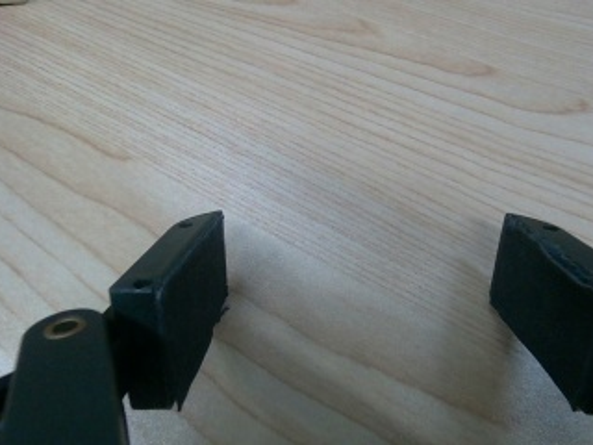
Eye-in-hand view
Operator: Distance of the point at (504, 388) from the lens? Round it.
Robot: 0.09 m
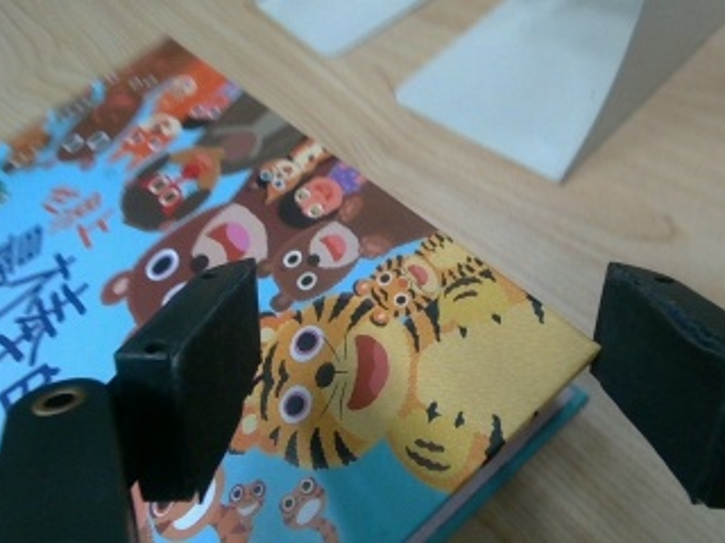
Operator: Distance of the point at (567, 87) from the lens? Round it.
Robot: 0.17 m
